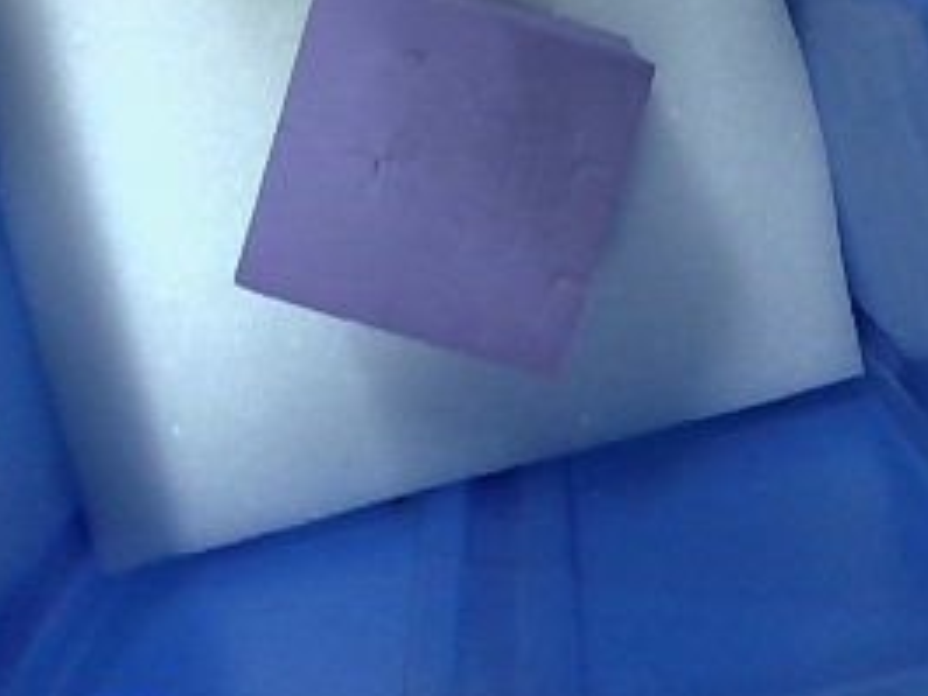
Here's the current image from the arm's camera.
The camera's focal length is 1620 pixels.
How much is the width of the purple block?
6.0 centimetres
